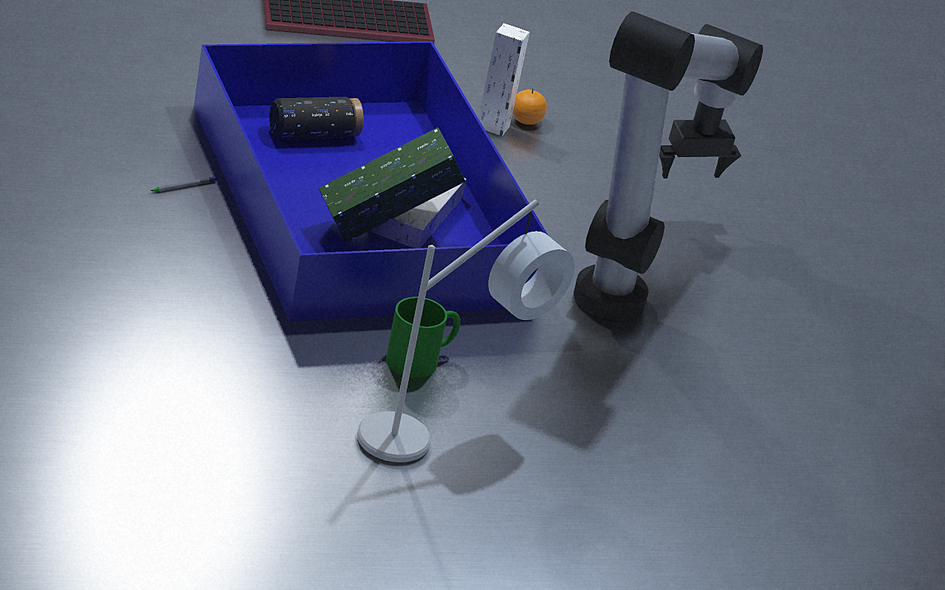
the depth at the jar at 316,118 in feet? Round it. 14 feet.
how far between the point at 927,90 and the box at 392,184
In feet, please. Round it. 4 feet.
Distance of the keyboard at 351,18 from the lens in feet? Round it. 15 feet.
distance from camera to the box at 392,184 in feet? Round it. 13 feet.
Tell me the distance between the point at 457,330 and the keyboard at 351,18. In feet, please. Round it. 3 feet.
